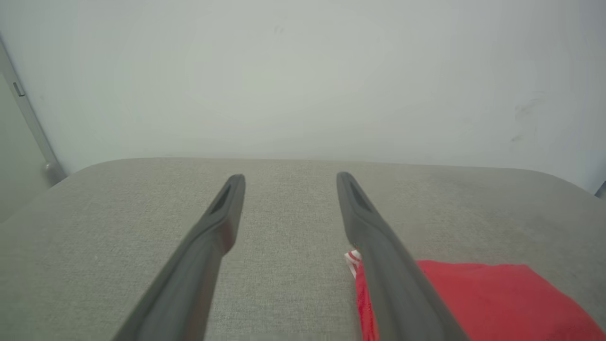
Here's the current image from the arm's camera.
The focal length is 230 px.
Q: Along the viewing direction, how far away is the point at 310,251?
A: 279 millimeters
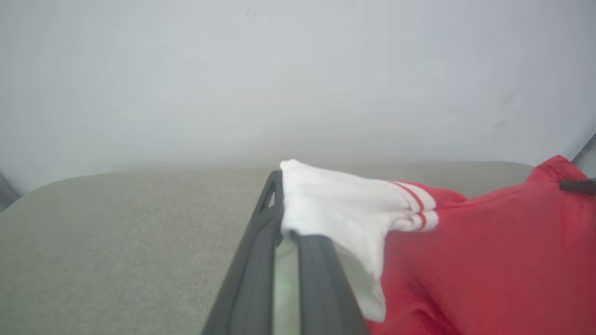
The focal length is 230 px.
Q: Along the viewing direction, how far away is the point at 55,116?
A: 485 millimeters
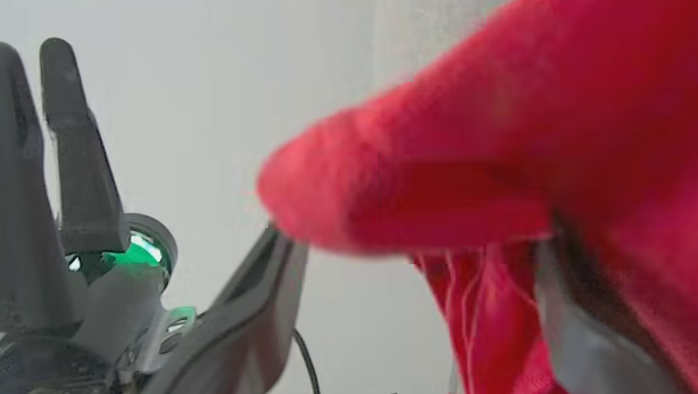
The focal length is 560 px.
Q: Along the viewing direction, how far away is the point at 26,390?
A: 174 millimeters
